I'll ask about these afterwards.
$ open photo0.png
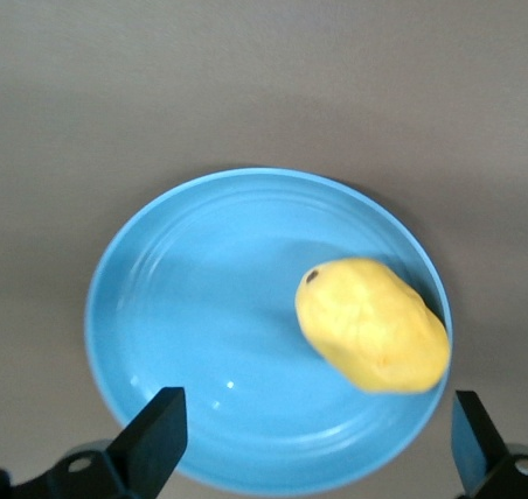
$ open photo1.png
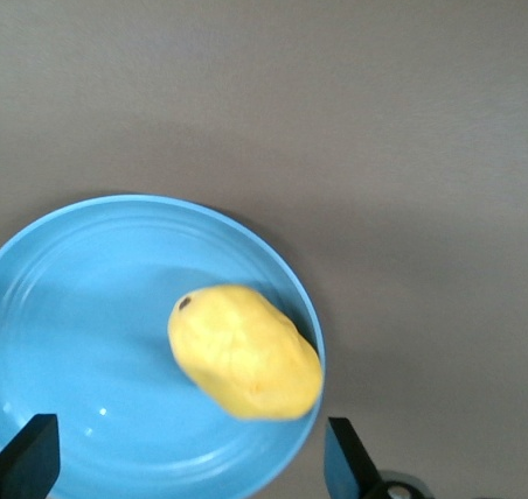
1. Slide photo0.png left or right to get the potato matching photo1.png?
Left
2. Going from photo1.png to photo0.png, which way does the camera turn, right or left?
Left
